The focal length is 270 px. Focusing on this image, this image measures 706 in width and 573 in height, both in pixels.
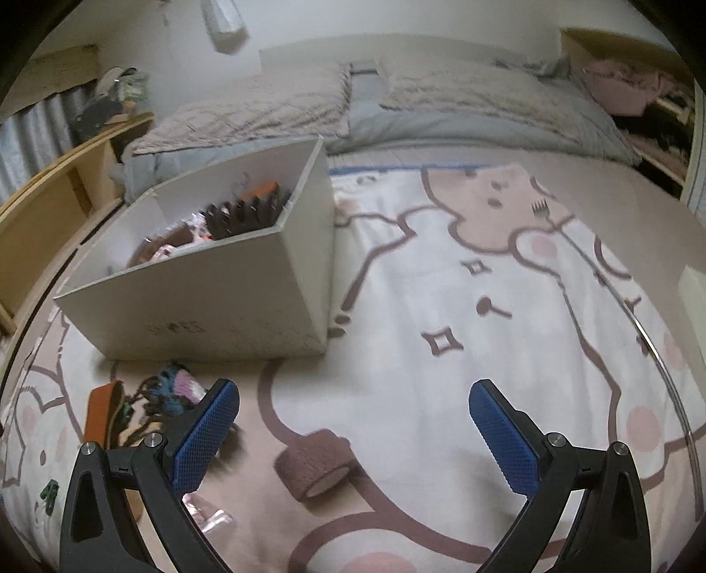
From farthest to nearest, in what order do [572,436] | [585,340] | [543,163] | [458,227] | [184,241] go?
[543,163]
[458,227]
[184,241]
[585,340]
[572,436]

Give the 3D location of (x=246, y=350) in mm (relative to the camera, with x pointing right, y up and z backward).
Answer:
(-86, -38, -203)

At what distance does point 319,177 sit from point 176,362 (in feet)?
0.733

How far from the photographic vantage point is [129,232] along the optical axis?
0.288 m

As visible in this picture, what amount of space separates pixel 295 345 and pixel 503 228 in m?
0.285

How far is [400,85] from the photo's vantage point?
59.2 centimetres

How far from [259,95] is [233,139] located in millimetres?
195

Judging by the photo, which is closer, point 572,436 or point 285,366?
point 572,436

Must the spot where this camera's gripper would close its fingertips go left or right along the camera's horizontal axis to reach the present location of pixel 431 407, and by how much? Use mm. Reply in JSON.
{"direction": "right", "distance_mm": 49}

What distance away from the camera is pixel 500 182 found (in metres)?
0.378

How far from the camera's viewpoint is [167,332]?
0.186m

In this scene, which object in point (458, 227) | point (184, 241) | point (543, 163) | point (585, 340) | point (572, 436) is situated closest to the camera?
point (572, 436)

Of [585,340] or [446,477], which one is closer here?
[446,477]

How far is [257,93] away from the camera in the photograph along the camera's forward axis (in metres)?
0.626

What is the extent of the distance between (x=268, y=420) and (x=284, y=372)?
4.1cm

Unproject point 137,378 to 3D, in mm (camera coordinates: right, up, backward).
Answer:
(-224, -78, -206)

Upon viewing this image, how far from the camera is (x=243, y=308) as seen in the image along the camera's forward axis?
16.9 cm

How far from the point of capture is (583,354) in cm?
16.6

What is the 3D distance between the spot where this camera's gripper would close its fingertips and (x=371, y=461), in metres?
0.063

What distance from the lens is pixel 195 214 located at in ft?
1.210

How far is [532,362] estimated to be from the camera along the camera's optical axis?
17.4 centimetres

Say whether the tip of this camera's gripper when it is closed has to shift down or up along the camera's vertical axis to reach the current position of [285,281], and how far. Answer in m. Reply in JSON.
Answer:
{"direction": "up", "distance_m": 0.049}

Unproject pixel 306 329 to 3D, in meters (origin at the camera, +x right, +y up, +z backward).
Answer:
(-0.034, -0.018, -0.187)

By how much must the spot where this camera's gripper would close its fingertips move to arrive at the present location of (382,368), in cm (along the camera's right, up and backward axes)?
(1.8, -1.1, -6.4)

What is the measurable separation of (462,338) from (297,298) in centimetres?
12.8

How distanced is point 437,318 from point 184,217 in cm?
41.2

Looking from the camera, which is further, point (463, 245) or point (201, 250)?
point (463, 245)
